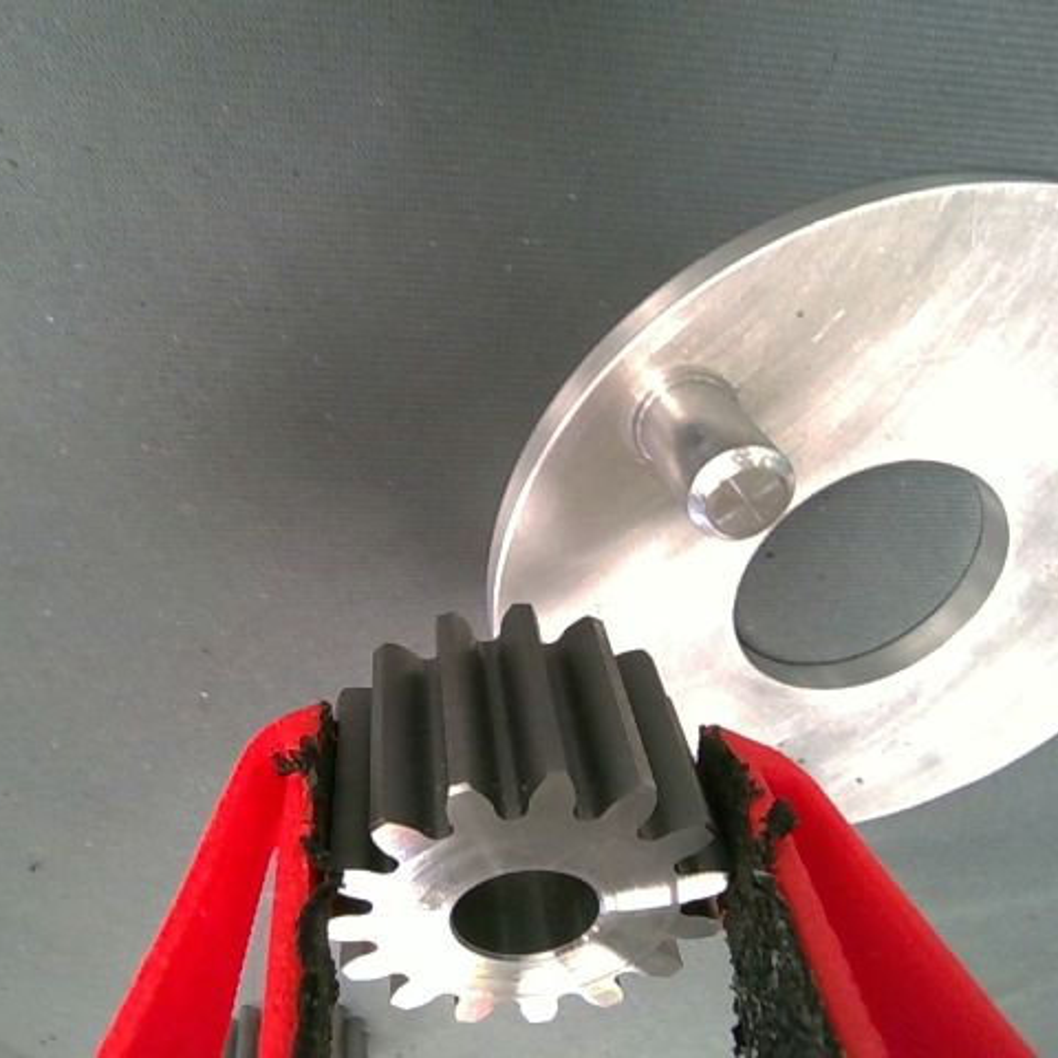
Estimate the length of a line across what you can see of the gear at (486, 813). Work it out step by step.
Real size ≈ 3.6 cm
Edges: (333, 813), (708, 813)
Size in the image = 708 − 333 = 375 px
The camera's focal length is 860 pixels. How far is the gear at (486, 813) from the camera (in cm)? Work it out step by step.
Distance = focal length × real size ÷ size in the image = 860 × 3.6 ÷ 375 = 8.3 cm
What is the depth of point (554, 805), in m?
0.077
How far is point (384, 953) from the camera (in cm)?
8.6
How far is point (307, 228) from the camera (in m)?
0.114
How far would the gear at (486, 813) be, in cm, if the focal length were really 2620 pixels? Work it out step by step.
Distance = focal length × real size ÷ size in the image = 2620 × 3.6 ÷ 375 = 25.2 cm
